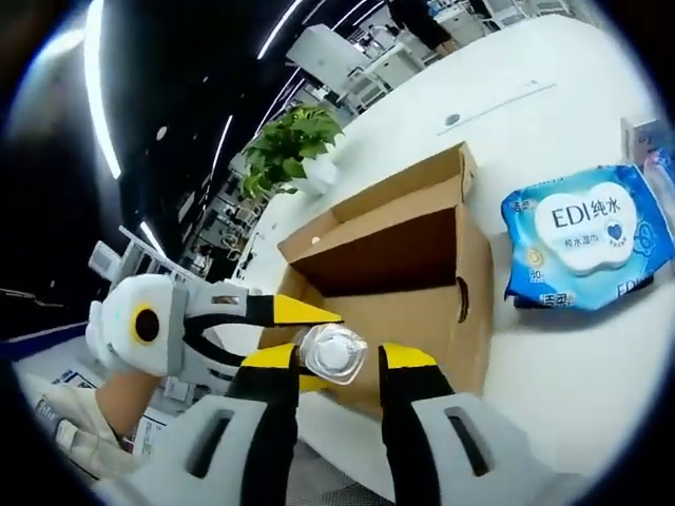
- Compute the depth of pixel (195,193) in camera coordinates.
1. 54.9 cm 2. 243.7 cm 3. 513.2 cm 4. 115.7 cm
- 3.
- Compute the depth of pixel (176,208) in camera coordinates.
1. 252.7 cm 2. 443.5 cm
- 2.
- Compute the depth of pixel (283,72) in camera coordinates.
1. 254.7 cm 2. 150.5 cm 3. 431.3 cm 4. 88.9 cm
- 3.
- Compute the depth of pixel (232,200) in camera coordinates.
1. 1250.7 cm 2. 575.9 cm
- 2.
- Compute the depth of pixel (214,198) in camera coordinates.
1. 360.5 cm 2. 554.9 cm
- 2.
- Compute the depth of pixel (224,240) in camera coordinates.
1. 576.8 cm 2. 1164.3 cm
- 1.
